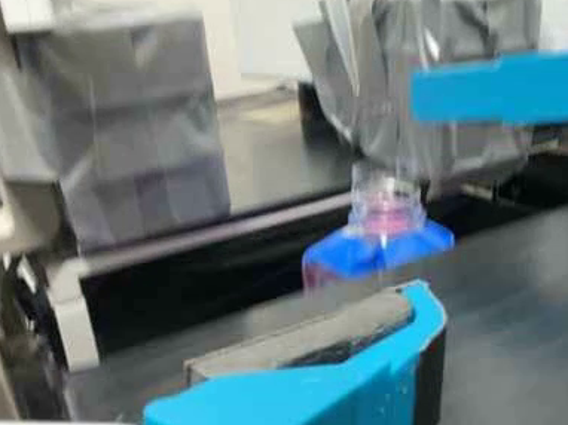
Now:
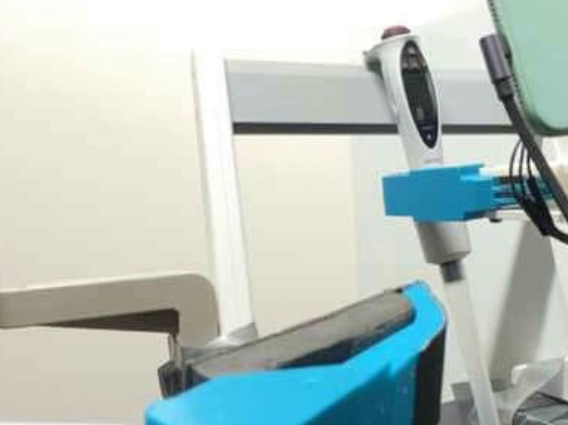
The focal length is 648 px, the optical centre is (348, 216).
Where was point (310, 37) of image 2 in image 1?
out of view
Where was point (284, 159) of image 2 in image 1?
out of view
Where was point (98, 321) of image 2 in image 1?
out of view
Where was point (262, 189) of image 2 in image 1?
out of view
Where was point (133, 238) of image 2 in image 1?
out of view
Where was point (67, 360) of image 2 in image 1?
out of view
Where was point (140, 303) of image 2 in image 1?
out of view
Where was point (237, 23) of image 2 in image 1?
out of view
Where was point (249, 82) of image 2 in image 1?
out of view
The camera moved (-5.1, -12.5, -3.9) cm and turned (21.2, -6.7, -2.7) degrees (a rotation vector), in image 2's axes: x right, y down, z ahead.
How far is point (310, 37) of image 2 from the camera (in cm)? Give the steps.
Same point in image 1: out of view, so can't triangulate
Estimated depth ≈ 107.5 cm
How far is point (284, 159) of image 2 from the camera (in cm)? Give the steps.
Same point in image 1: out of view, so can't triangulate
Estimated depth ≈ 103.4 cm
